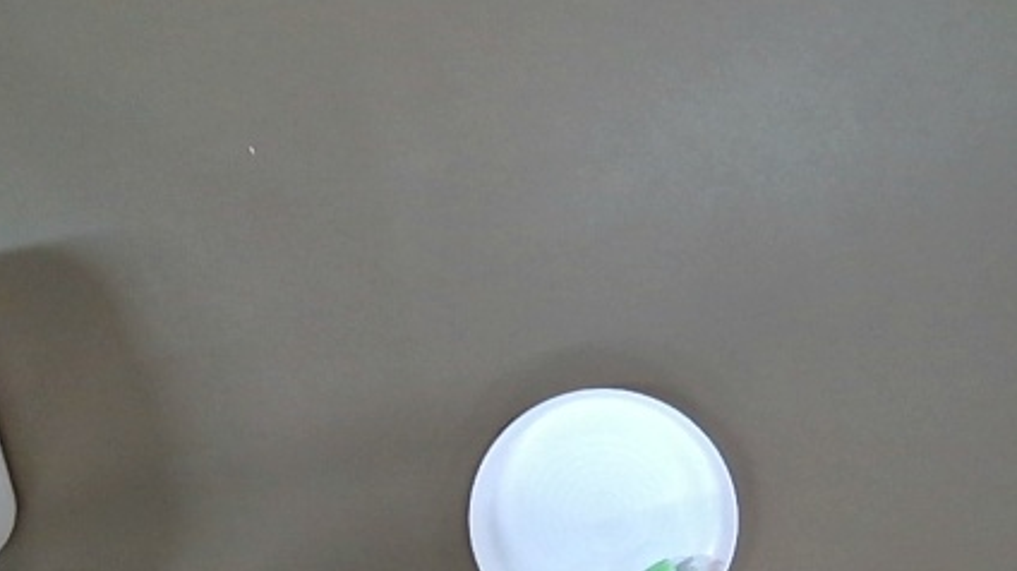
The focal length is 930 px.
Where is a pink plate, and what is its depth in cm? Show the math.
Pixel: (586, 485)
Edges: (468, 520), (739, 520)
Apparent size = 739 - 468 = 271 px
Real size ≈ 18.6 cm
Depth = focal length * real size / apparent size = 930 * 18.6 / 271 = 63.8 cm
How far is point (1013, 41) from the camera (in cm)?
61.3
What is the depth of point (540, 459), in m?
0.643
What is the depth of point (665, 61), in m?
0.619
